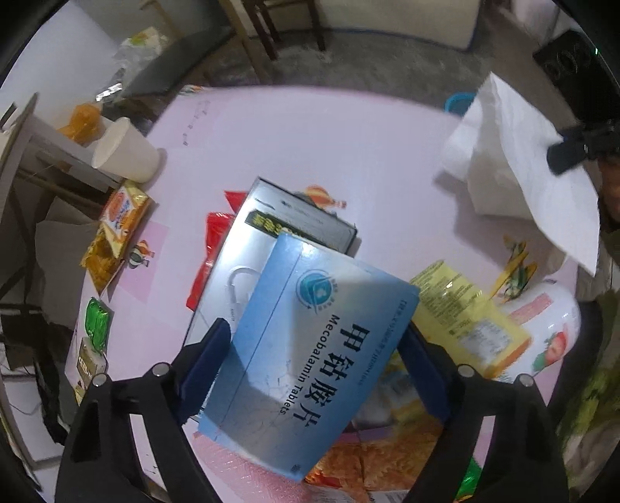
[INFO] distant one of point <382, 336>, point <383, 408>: point <383, 408>
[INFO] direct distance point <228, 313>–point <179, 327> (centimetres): 9.7
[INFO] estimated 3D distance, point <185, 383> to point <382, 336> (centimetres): 7.8
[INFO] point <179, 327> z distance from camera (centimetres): 20.5
